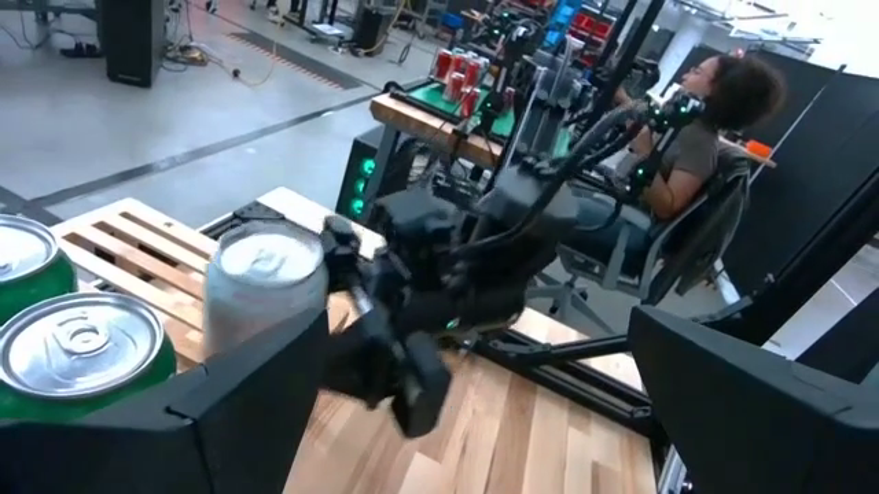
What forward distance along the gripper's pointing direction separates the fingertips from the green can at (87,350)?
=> 5.0 cm
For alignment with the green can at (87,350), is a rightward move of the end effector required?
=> nope
